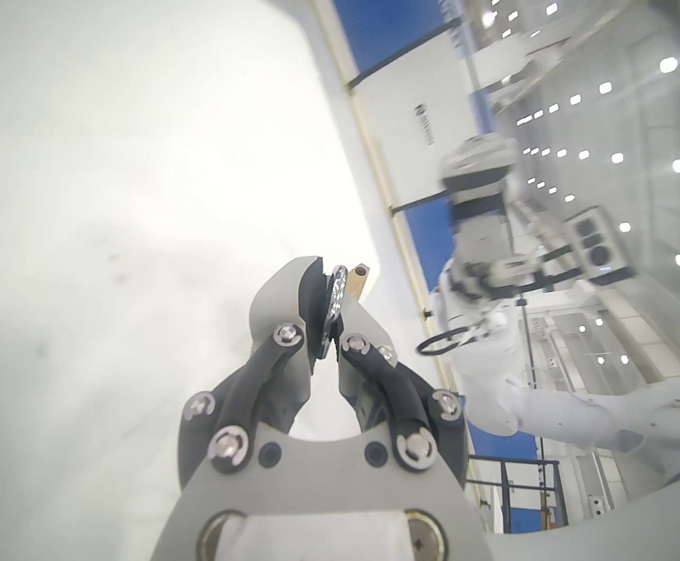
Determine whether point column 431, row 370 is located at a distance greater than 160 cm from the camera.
Yes.

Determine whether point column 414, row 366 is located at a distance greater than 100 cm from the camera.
Yes.

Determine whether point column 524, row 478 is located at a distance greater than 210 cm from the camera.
Yes.

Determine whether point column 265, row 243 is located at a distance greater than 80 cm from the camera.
No.

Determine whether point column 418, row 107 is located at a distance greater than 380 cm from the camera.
No.

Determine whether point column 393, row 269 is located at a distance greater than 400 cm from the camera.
No.

